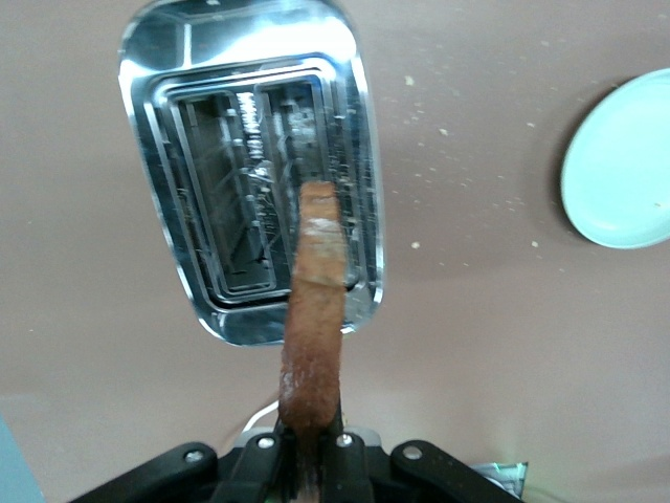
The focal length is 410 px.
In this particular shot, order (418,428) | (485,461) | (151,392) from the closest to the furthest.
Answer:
1. (151,392)
2. (418,428)
3. (485,461)

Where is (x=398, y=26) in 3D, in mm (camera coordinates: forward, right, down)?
(398, 59, -226)

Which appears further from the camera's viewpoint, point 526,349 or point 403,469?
point 526,349

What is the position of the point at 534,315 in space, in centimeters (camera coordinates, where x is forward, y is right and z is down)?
(54.7, 26.6, 8.1)

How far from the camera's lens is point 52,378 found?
0.537 metres

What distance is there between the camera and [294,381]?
12.1 cm

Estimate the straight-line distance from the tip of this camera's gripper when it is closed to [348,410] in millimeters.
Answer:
460

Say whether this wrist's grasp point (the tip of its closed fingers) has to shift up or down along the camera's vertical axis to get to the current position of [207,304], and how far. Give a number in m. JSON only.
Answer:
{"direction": "up", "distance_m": 0.027}

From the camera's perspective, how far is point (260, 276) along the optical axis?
0.975 feet

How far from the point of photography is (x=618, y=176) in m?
0.468

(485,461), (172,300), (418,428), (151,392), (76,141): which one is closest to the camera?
(76,141)

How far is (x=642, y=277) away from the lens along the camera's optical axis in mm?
533

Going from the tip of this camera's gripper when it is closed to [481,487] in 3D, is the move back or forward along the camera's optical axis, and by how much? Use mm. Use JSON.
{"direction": "back", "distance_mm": 69}

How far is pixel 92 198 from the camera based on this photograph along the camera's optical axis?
17.53 inches

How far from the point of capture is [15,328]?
1.653 feet

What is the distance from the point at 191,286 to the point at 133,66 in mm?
145

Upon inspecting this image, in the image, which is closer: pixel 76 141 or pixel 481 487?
pixel 481 487

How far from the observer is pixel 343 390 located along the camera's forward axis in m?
0.578

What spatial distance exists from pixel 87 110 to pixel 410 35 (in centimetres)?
33.6

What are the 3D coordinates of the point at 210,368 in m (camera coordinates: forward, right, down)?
(0.546, -0.172, 0.152)

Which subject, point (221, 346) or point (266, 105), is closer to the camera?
point (266, 105)

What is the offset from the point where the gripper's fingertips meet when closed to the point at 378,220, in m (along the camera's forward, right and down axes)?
(0.128, 0.039, -0.088)

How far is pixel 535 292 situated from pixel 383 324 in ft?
0.670

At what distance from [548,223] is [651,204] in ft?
0.408

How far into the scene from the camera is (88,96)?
0.405 m

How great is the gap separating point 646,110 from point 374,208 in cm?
36.8

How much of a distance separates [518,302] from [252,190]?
411 millimetres
